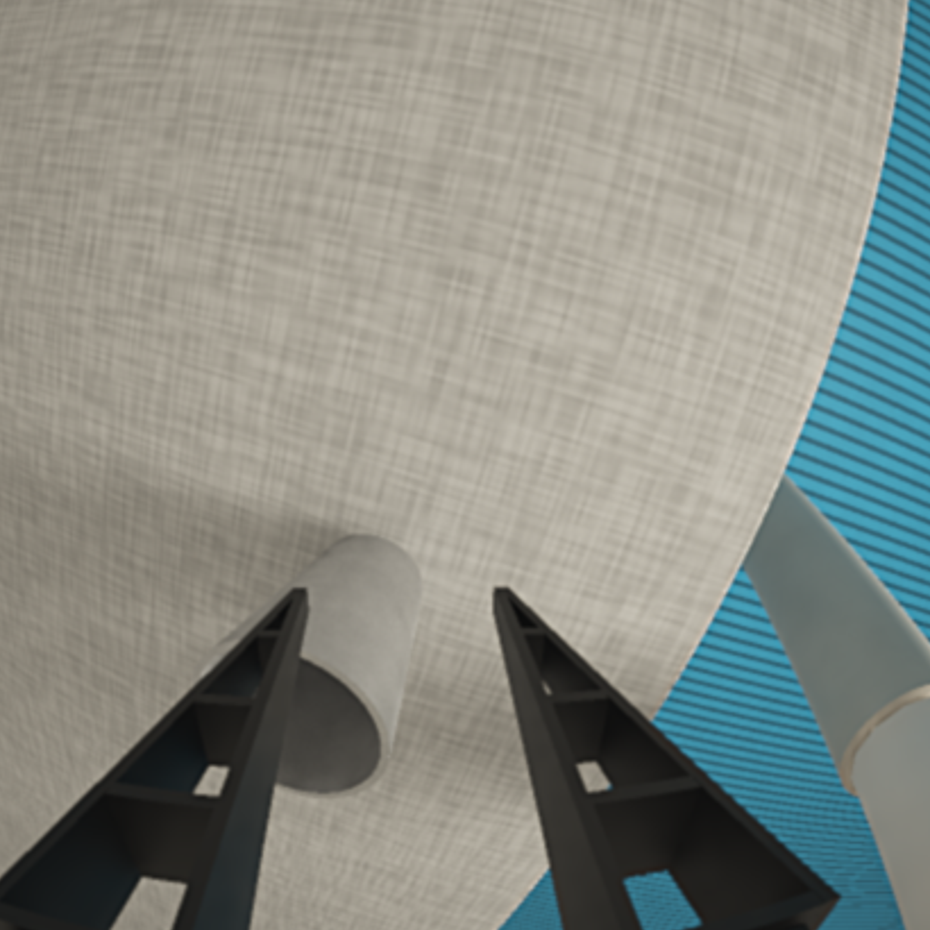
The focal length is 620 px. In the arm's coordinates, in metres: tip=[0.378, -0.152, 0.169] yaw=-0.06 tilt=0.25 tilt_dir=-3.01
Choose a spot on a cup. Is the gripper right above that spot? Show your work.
Cup: at (354, 647)
Spot straight below the gripper: (467, 454)
Offset right in the picture ≈ -0.024 m
Offset up in the picture ≈ -0.040 m
Picture right, in the arm's axes = (cos(yaw), sin(yaw)) = (cos(-0.06), sin(-0.06)) = (0.998, -0.060)
Picture up, in the arm's axes = (-sin(yaw), cos(yaw)) = (0.060, 0.998)
Move = offset right × picture right + offset up × picture up = -0.024 × (0.998, -0.060) + (-0.040) × (0.060, 0.998) = (-0.026, -0.038) m
New position = tip + move = (0.378, -0.152) + (-0.026, -0.038) = (0.352, -0.190) m
Distance to move = √((-0.026)² + (-0.038)²) = 0.046 m
Lined up (within 0.02 m)? 0.046 ≥ 0.02, so no
